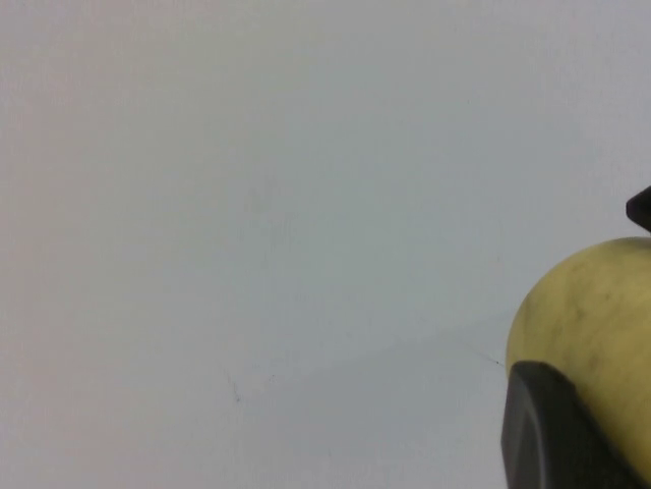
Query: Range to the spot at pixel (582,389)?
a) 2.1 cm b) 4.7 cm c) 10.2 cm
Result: c)
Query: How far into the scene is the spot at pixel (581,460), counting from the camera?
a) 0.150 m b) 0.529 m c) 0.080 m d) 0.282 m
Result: c)
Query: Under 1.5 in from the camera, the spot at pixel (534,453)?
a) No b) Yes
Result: a)
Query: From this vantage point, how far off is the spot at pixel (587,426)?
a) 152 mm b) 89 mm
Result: b)
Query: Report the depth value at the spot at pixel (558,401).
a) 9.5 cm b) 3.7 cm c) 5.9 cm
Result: a)
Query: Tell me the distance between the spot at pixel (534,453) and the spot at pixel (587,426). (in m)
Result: 0.009 m
